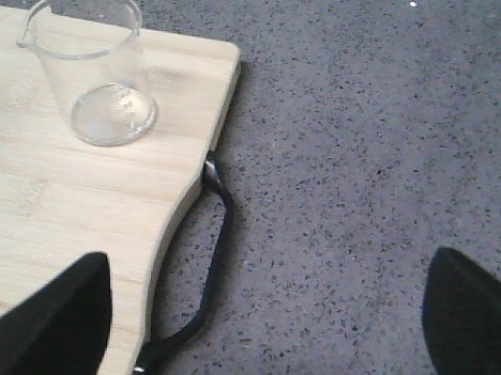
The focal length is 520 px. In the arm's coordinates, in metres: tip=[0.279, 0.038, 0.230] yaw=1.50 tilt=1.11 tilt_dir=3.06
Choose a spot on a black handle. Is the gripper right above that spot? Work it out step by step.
Black handle: pixel (155, 355)
Where the gripper would land: below the picture
Gap right in the picture ≈ -0.046 m
Gap up in the picture ≈ 0.022 m
Picture right, in the arm's axes = (cos(yaw), sin(yaw)) = (cos(1.50), sin(1.50)) = (0.071, 0.997)
Picture up, in the arm's axes = (-sin(yaw), cos(yaw)) = (-0.997, 0.071)
Move = gap right × picture right + gap up × picture up = -0.046 × (0.071, 0.997) + 0.022 × (-0.997, 0.071) = (-0.025, -0.044) m
Goal = tip + move = (0.279, 0.038) + (-0.025, -0.044) = (0.254, -0.006) m
Length of the move = √((-0.025)² + (-0.044)²) = 0.051 m
Lined up (within 0.02 m)? 0.051 ≥ 0.02, so no
